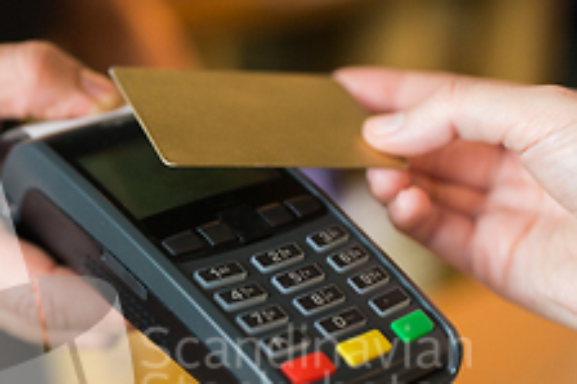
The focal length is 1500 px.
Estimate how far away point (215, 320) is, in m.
0.43
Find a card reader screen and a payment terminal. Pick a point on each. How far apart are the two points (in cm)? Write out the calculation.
Card reader screen: pixel (160, 179), depth ≈ 46.6 cm
Payment terminal: pixel (233, 279), depth ≈ 44.8 cm
Difference in the image plane ≈ 3.8 cm
Depth difference = 46.6 - 44.8 = 1.8 cm
Distance = sqrt(difference in the image plane^2 + depth difference^2) = sqrt(3.8^2 + 1.8^2) = 4.2 cm
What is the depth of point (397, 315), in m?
0.46
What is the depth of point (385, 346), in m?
0.45
